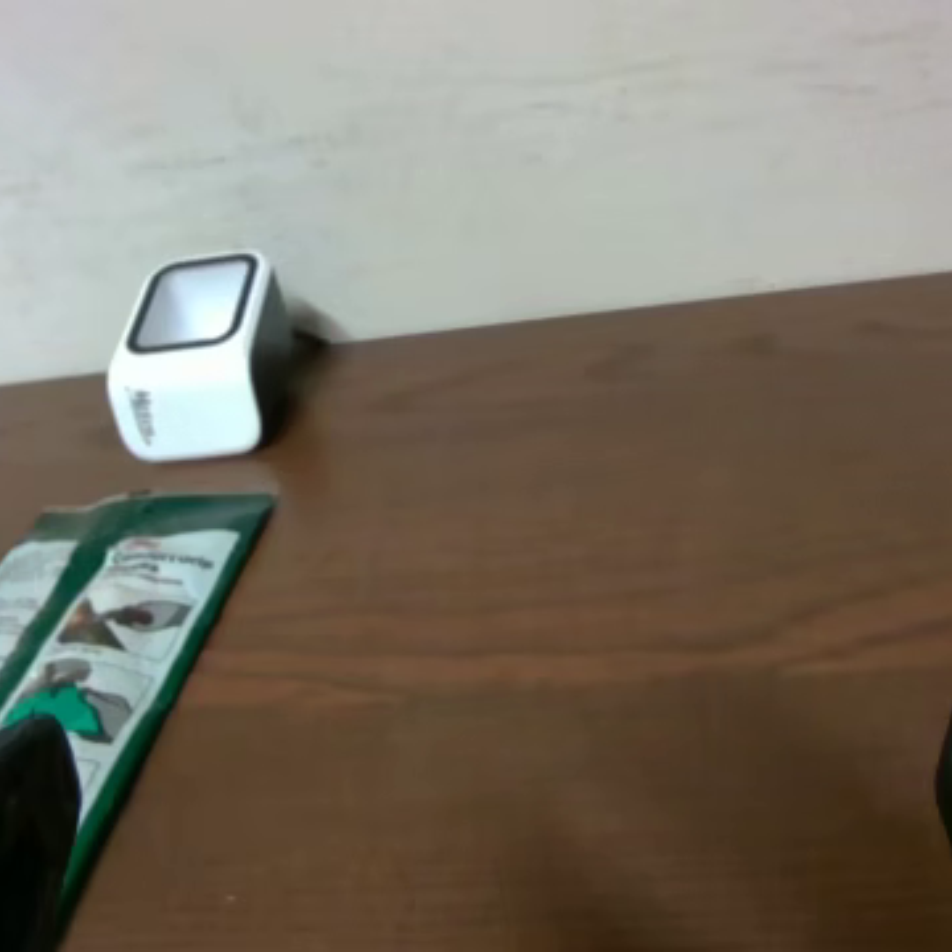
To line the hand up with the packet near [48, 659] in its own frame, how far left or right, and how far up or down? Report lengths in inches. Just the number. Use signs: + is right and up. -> (-7.2, -5.7)
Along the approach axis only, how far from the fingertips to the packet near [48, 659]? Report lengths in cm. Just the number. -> 21.4
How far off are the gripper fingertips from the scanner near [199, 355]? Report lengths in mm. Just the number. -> 438
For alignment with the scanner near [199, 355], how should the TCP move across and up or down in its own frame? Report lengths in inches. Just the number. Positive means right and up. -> (-6.7, -2.8)
